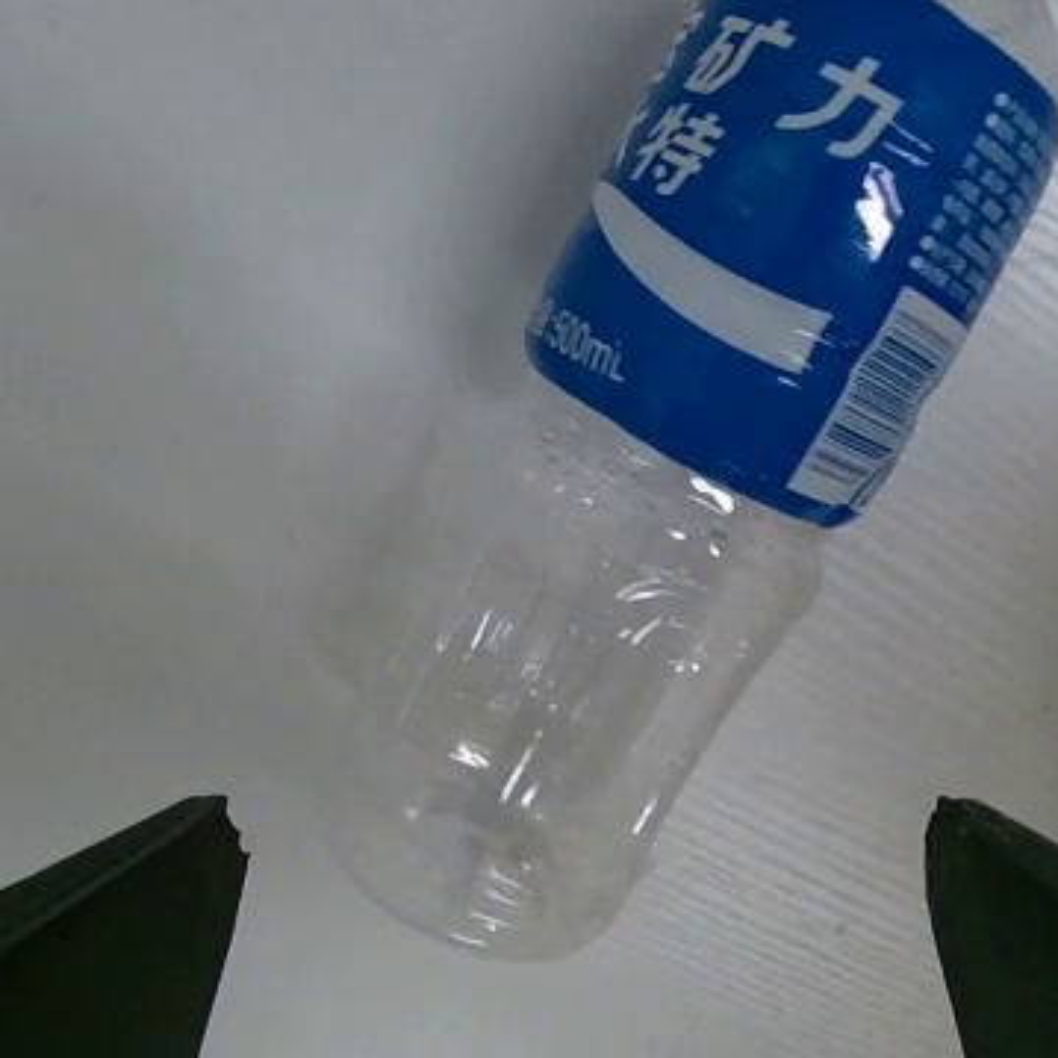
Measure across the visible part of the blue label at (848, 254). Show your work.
True size ≈ 5.6 cm
Edges: (630, 135), (971, 322)
Apparent size = sqrt((971 - 630)^2 + (322 - 135)^2) = 389 px
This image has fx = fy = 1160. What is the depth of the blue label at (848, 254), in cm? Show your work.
Depth = focal length * true size / apparent size = 1160 * 5.6 / 389 = 16.7 cm
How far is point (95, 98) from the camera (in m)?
0.205
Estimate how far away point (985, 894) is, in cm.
12.6
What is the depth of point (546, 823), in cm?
25.9
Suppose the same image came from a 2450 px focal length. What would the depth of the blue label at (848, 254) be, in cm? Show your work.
Depth = focal length * true size / apparent size = 2450 * 5.6 / 389 = 35.3 cm
